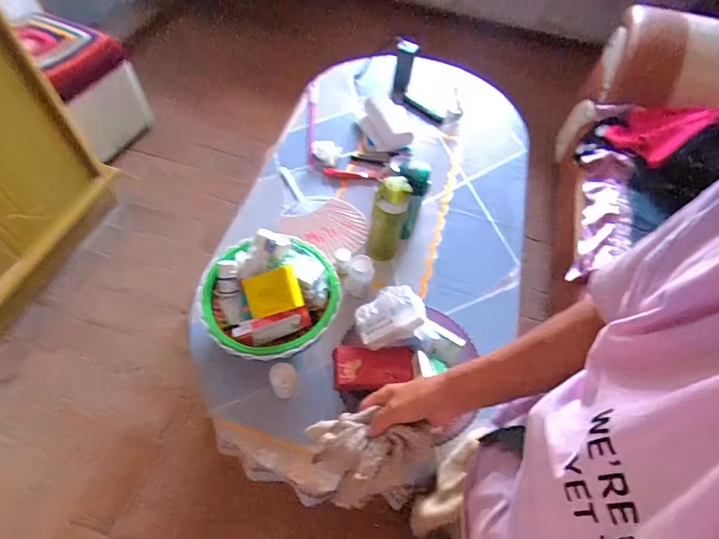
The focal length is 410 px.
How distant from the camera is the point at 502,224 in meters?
1.038

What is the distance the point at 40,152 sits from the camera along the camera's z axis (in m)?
1.200

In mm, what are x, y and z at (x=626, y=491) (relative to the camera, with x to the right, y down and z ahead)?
(130, 108, 196)

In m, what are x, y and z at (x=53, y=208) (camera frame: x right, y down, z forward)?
(-0.948, -0.190, 1.258)

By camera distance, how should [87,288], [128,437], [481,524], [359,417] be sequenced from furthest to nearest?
[87,288] > [128,437] > [359,417] > [481,524]

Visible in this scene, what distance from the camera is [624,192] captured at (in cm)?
123.7

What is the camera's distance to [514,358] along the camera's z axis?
0.431m

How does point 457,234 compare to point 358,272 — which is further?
point 457,234

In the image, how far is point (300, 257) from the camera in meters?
0.765

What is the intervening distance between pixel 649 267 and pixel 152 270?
1.520 metres

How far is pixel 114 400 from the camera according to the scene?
3.900ft

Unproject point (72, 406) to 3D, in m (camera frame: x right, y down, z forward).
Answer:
(-0.832, 0.398, 1.178)

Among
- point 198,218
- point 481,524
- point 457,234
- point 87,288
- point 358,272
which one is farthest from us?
point 198,218

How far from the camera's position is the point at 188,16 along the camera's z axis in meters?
1.868

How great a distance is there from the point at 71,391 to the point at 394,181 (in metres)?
1.141

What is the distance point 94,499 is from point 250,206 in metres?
0.860

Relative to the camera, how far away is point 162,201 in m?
1.664

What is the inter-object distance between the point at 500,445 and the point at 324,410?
0.458m

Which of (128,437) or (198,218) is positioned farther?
(198,218)

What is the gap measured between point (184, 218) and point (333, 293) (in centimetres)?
99.0

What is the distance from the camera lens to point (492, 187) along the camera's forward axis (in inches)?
44.21

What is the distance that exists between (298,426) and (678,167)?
4.349ft

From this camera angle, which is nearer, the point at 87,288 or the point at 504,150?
the point at 504,150
